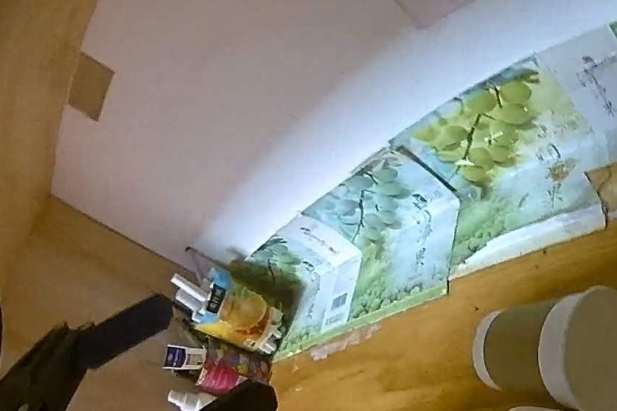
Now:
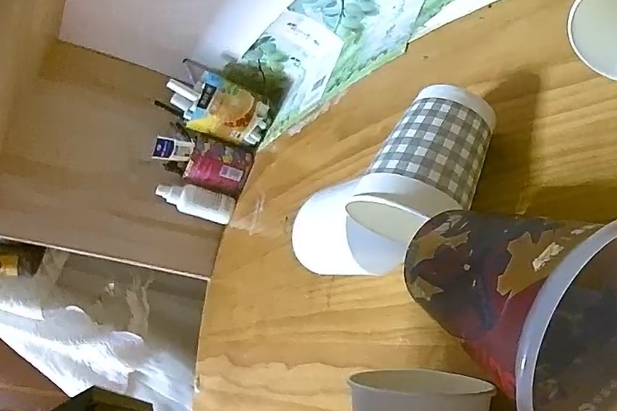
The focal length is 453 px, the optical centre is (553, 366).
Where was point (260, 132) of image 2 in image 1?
[275, 341]
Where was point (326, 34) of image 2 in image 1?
[343, 243]
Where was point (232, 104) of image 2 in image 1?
[244, 310]
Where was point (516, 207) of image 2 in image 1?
out of view
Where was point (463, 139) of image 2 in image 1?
out of view
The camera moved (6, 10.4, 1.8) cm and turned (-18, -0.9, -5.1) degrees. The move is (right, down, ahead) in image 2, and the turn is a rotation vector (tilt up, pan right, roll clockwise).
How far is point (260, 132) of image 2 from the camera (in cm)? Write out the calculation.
Same point in image 1: (275, 341)
Lens distortion: too large to triangulate
Depth: about 48.2 cm
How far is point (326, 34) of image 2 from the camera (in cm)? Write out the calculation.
Same point in image 1: (343, 243)
Lens distortion: too large to triangulate
Depth: about 39.2 cm
